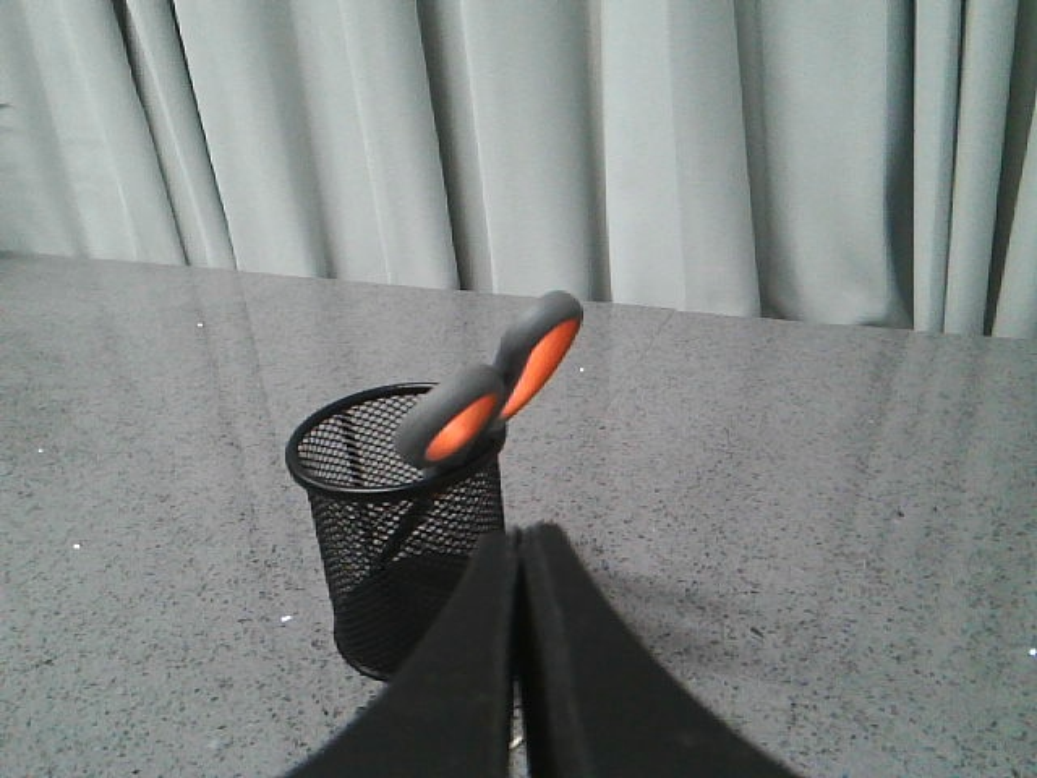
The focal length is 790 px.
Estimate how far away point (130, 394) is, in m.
0.598
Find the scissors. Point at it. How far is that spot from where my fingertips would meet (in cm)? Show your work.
Where the fingertips would meet: at (529, 587), depth ≈ 11.7 cm
Scissors: at (473, 404), depth ≈ 24.0 cm
Ahead = object depth - fingertip depth = 24.0 - 11.7 = 12.3 cm
Right of the fingertips ≈ -1.6 cm
Down from the fingertips ≈ -2.2 cm
Total distance = √(ahead² + right² + down²) = √(12.3² + (-1.6)² + (-2.2)²) = 12.6 cm
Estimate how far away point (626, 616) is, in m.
0.354
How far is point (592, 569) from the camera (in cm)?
38.4
